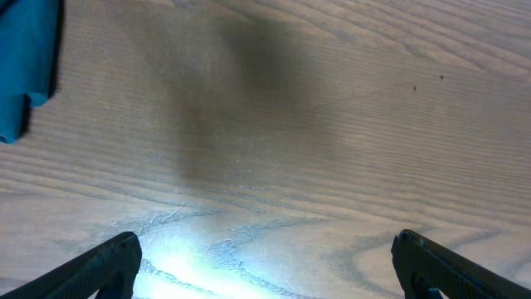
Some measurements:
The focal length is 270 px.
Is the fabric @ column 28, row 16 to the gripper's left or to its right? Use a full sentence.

The fabric @ column 28, row 16 lies to the gripper's left.

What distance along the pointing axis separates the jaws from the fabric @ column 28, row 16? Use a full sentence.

The approach depth from the fingertips to the fabric @ column 28, row 16 is about 15.2 cm.

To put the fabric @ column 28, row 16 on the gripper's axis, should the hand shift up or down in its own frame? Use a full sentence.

To aim directly at the fabric @ column 28, row 16, the end effector must shift, in its own frame, up.

